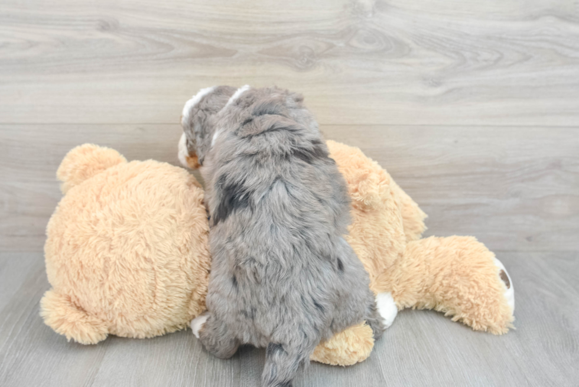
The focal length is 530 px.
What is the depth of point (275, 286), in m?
0.689
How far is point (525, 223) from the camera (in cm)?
106.3
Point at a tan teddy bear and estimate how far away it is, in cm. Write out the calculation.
Pixel: (168, 254)
Edge pixels: (48, 240), (505, 272)
Apparent size = √((505 − 48)² + (272 − 240)²) = 458 px
True size ≈ 70.0 cm
Depth = focal length × true size / apparent size = 530 × 70.0 / 458 = 81.0 cm
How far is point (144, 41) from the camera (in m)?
0.901
